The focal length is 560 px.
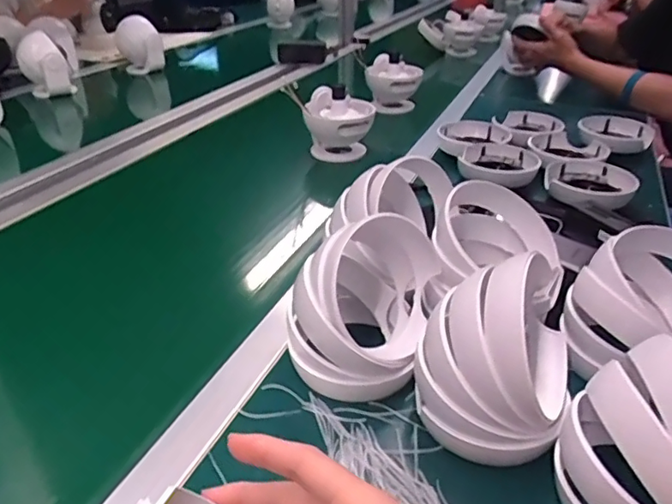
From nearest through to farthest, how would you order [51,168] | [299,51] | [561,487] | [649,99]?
1. [561,487]
2. [51,168]
3. [649,99]
4. [299,51]

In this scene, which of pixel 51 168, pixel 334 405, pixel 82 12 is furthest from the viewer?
pixel 82 12

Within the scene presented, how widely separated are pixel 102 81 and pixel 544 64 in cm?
137.0

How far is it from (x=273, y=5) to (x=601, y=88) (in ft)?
4.555

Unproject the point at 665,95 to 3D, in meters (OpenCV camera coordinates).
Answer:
(0.728, -0.346, 1.232)

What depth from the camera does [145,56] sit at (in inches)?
57.66

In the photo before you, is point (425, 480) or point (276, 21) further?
point (276, 21)

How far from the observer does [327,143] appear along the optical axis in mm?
938

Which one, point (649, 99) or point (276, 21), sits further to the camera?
point (276, 21)

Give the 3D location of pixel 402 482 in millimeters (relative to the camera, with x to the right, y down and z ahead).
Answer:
(46, 160, 388)

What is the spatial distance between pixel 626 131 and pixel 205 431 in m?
0.910

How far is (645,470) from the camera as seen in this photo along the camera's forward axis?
31.9 centimetres

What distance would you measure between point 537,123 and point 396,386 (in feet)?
2.443

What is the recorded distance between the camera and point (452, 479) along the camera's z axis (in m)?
0.395

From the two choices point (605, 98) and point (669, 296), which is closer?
point (669, 296)

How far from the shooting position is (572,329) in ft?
1.562

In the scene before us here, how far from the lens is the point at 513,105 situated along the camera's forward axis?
133.3 centimetres

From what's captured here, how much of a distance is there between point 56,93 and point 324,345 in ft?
3.756

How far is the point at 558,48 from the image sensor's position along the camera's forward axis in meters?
1.351

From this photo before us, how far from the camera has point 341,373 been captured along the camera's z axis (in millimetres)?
434

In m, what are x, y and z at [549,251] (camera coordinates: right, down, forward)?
(0.205, 0.000, 0.535)

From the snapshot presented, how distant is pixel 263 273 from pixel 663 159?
111.6 centimetres

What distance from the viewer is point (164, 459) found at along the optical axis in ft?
1.372
